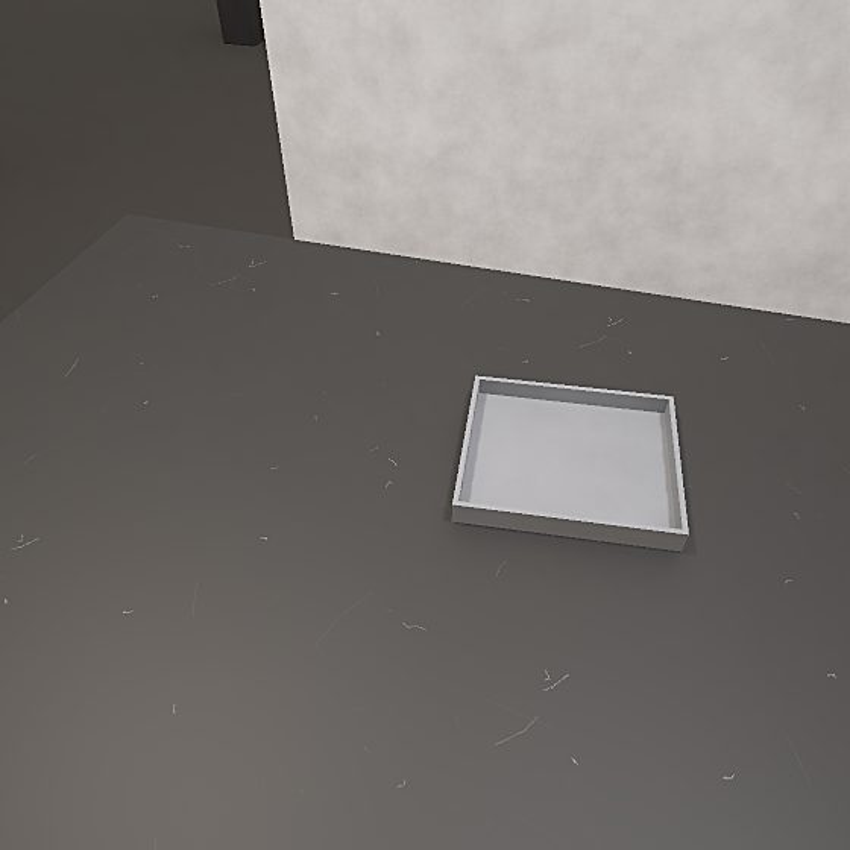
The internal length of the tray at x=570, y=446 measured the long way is 11.4 cm.
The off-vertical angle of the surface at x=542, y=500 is 90 degrees.
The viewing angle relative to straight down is 45 degrees.
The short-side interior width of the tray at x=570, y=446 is 9.8 cm.
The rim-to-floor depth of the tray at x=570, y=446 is 1.2 cm.
